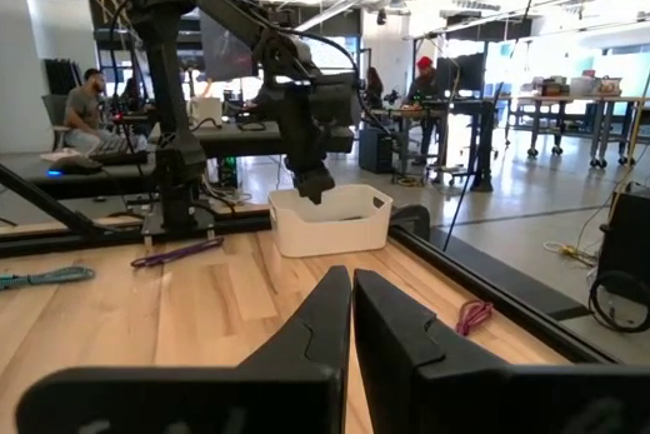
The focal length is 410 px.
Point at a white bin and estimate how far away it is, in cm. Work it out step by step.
Location: (336, 227)
Edge pixels: (273, 225), (389, 215)
Size in pixels = √((389 − 273)² + (225 − 215)²) = 116 px
Physical size ≈ 18.9 cm
Distance = focal length × physical size ÷ size in pixels = 410 × 18.9 ÷ 116 = 66.8 cm
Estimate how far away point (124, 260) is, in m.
0.632
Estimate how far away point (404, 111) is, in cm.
458.3
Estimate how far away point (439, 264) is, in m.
0.603
